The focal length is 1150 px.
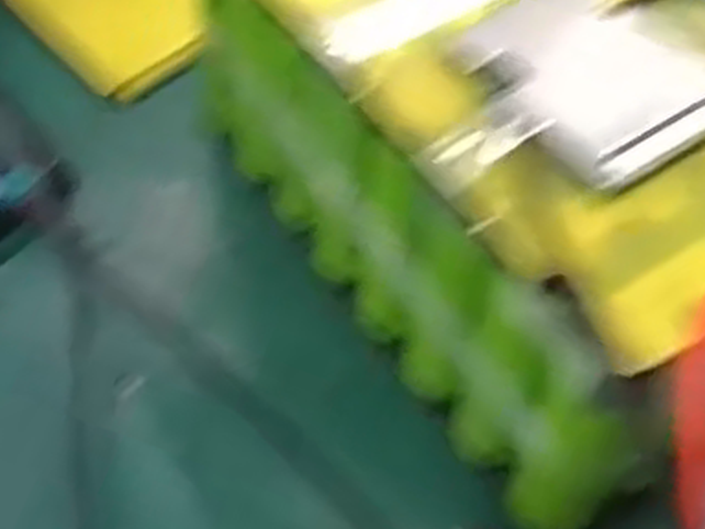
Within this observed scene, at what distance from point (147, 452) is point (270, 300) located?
0.299 ft

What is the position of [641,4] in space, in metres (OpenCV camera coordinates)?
(0.100, -0.090, 0.404)

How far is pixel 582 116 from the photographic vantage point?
1.232 ft

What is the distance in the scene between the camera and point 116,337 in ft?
1.633

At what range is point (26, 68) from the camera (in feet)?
1.886

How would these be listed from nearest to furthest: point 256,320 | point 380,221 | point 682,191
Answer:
point 682,191, point 380,221, point 256,320

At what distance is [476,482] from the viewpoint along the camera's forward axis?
18.41 inches

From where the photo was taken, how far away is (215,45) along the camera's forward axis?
505mm

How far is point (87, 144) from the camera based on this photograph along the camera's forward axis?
0.558 meters

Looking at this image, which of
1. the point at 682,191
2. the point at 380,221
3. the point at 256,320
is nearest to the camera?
the point at 682,191

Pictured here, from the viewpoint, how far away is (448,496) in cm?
46.3

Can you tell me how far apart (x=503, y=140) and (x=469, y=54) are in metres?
0.035

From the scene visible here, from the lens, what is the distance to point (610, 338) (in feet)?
1.136

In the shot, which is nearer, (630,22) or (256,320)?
(630,22)

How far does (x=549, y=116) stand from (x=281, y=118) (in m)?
0.132

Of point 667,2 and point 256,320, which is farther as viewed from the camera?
point 256,320

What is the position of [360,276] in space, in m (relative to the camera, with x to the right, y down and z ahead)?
(0.003, 0.005, 0.484)

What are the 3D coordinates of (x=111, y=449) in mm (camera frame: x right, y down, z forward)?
(-100, 76, 474)

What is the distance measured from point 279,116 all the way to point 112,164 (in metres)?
0.123

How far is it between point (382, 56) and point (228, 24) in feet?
0.364

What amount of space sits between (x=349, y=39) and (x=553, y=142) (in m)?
0.082

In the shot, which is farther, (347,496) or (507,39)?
(347,496)

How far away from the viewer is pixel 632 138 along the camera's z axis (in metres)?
0.374
